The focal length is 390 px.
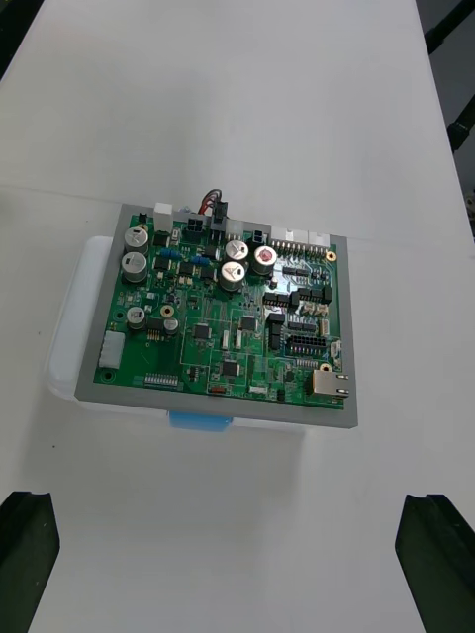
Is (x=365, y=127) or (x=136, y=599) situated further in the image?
(x=365, y=127)

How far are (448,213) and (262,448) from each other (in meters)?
0.450

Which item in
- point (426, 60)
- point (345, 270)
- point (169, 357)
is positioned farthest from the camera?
point (426, 60)

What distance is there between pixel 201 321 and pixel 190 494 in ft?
0.608

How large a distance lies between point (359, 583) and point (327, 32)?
0.884m

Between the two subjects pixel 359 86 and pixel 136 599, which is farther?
pixel 359 86

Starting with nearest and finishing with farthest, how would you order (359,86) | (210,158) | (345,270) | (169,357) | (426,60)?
(169,357)
(345,270)
(210,158)
(359,86)
(426,60)

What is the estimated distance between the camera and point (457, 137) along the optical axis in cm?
88.7

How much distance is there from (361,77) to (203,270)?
61.4cm

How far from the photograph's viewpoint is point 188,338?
276 mm

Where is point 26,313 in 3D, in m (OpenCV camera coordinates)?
(-0.219, -0.005, 0.413)

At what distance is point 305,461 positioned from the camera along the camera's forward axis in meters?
0.394

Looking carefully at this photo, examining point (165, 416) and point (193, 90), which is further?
point (193, 90)

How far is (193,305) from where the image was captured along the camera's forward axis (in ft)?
0.941

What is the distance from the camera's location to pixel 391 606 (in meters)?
0.342

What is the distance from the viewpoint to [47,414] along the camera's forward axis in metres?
0.377

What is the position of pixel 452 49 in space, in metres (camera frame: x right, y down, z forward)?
(1.179, -1.432, 2.055)

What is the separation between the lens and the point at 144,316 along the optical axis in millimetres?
267

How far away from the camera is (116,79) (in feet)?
1.952

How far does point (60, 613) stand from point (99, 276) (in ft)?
0.913

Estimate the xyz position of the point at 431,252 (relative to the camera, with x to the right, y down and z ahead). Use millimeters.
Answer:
(278, -90, 538)

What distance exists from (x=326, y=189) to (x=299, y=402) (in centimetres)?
39.0

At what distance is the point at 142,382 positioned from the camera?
25.9 centimetres
